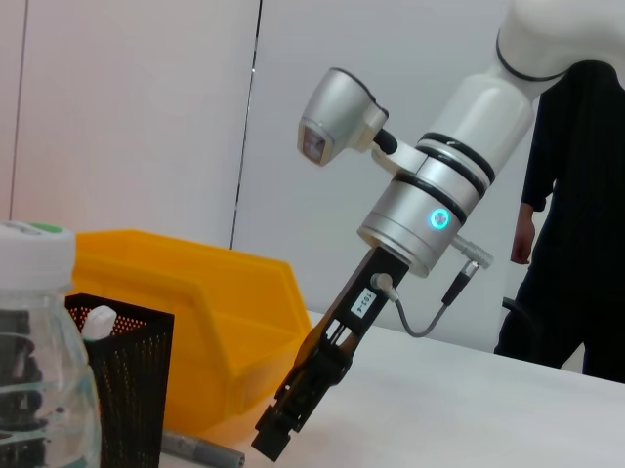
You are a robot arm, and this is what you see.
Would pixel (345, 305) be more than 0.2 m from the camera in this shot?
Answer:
Yes.
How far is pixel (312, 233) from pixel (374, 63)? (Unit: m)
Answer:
Around 0.255 m.
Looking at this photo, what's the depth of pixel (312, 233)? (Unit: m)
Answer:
Around 0.873 m.
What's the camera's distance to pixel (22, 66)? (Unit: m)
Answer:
Around 0.519 m.
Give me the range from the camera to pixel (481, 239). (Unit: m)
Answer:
Around 0.803 m.
